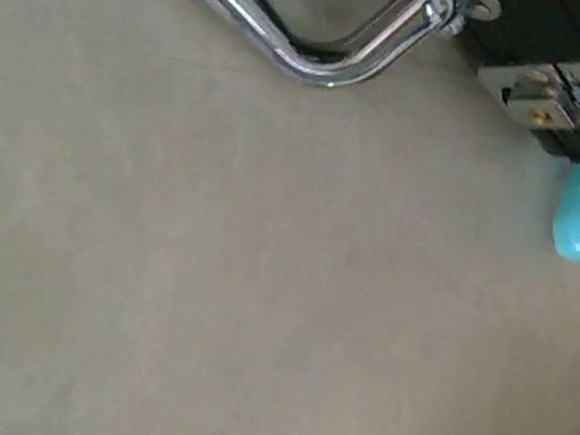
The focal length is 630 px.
**Question:** Need the closer of pixel [482, 54] and pixel [56, 118] to the camera.
**Answer:** pixel [56, 118]

**Question:** Q: distance between pixel [512, 0] and pixel [561, 40]?
**Answer:** approx. 1.6 cm

**Question:** So how far away from us is pixel [317, 332] in this picture?
**Answer:** approx. 16.1 cm

**Question:** So how far away from us is pixel [352, 64] in this picture?
**Answer:** approx. 13.9 cm

**Question:** What distance is pixel [561, 40] from the camera at?
**Answer:** approx. 14.4 cm

**Question:** I want to know how far pixel [512, 0] is from the camera.
**Answer:** approx. 13.9 cm

